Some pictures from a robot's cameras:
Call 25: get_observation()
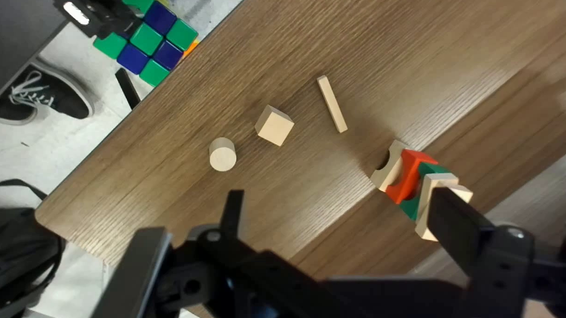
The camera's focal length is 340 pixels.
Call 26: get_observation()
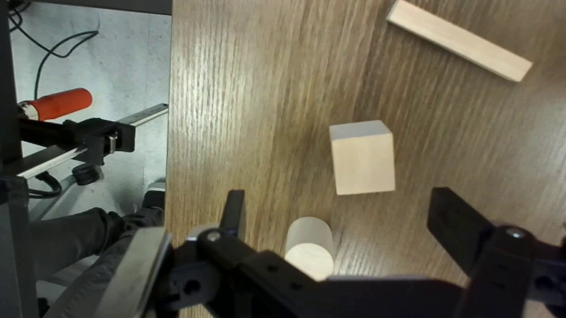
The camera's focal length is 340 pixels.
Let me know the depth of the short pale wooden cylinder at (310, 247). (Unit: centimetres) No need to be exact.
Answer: 19 cm.
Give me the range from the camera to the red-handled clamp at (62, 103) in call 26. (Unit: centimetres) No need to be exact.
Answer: 33 cm.
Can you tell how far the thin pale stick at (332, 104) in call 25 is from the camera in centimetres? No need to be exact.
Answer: 39 cm.
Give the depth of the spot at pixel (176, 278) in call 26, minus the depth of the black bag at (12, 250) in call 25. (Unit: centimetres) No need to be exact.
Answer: -86 cm.
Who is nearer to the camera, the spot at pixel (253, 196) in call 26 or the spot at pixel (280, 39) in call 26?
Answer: The spot at pixel (280, 39) in call 26.
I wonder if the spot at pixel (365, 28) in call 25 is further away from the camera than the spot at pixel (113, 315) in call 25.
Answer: Yes.
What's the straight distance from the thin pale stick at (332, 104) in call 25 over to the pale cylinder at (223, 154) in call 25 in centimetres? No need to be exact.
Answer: 14 cm.
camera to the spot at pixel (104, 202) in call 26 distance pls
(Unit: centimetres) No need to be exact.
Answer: 110 cm.
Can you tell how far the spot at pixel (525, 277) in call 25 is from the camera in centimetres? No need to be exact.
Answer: 9 cm.
